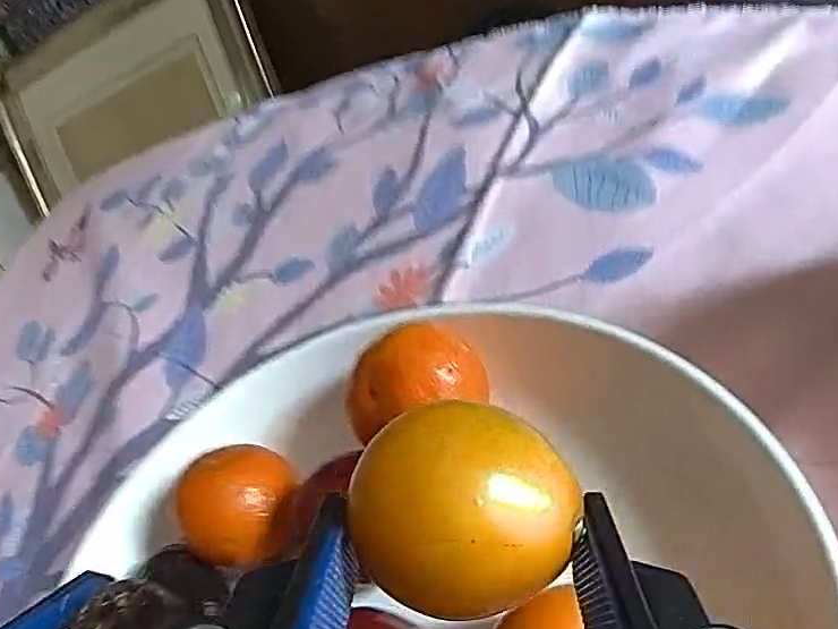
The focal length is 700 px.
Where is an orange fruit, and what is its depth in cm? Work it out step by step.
Location: (420, 364)
Endpoints: (347, 397), (475, 352)
Size in the image = √((475 - 347)² + (397 - 352)²) = 136 px
Physical size ≈ 4.2 cm
Depth = focal length × physical size / size in the image = 700 × 4.2 / 136 = 21.6 cm
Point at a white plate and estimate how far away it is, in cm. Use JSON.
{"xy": [703, 496], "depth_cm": 17.7}
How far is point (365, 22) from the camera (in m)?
0.984
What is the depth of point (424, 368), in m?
0.207
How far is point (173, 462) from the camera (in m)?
0.245
